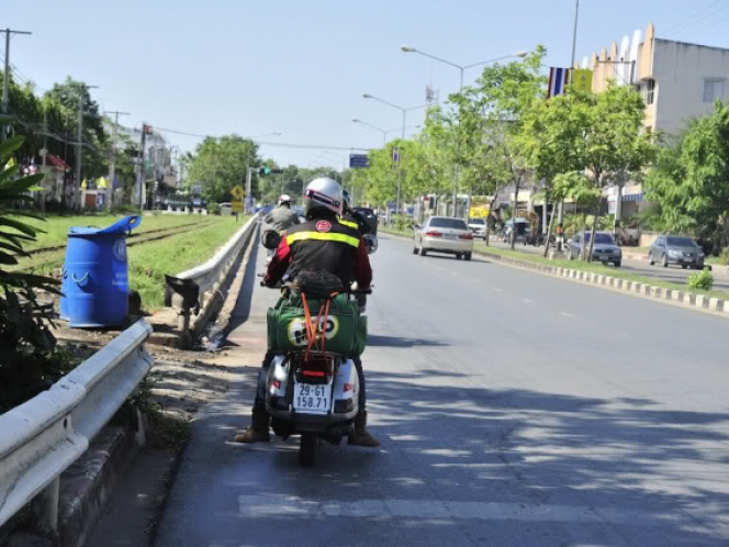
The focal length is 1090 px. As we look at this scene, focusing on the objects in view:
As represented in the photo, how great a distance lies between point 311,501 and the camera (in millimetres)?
5444

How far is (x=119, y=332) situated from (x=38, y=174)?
5.02m

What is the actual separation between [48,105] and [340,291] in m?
67.4

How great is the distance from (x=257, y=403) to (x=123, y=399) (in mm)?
1078

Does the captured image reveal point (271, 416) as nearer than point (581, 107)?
Yes

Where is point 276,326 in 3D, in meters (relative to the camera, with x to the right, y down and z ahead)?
(-0.50, 0.30, 6.13)

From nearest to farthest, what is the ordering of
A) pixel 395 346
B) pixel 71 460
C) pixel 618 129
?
pixel 71 460, pixel 395 346, pixel 618 129

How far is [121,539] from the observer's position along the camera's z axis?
472 centimetres

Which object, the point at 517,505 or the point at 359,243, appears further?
the point at 359,243

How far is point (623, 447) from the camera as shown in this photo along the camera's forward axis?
7051mm

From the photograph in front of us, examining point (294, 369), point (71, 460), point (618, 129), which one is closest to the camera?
point (71, 460)

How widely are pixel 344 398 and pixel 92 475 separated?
63.1 inches

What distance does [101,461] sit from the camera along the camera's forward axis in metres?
5.12

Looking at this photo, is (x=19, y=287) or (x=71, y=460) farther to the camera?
(x=19, y=287)

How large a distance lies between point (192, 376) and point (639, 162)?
28.4 meters

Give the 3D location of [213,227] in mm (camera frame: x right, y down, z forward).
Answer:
(-7741, -2336, 55837)

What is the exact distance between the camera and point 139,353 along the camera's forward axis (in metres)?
6.54

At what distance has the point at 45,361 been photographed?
6050 millimetres

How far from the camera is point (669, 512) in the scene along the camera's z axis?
5.41m

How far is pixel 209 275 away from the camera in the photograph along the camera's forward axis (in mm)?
14771

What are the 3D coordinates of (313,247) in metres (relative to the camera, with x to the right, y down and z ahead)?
(-0.30, -0.15, 6.42)

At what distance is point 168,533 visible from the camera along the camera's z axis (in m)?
4.85

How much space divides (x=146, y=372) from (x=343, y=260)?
134cm
